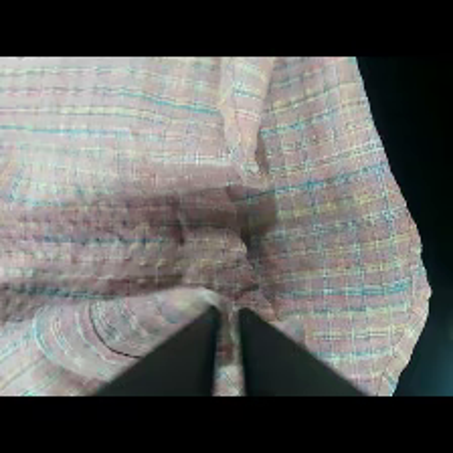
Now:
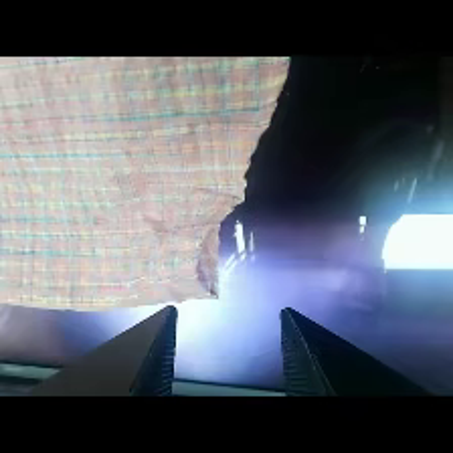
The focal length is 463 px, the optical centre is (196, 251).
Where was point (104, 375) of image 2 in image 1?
on the gripper
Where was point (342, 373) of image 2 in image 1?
on the gripper
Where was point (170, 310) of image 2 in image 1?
on the gripper
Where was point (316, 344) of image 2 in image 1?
on the gripper
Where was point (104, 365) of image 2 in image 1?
on the gripper
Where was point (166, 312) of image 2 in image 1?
on the gripper
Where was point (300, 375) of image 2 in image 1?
on the gripper
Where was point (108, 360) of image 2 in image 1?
on the gripper
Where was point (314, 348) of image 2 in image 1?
on the gripper
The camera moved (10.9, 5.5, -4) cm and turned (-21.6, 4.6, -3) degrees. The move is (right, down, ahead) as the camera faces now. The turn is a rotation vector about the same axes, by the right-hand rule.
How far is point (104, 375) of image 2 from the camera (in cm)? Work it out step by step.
Match in image 1: it moves with the camera, so can't triangulate
Estimated depth ≈ 10.9 cm
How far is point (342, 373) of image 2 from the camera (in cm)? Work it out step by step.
Match in image 1: it moves with the camera, so can't triangulate
Estimated depth ≈ 11.2 cm
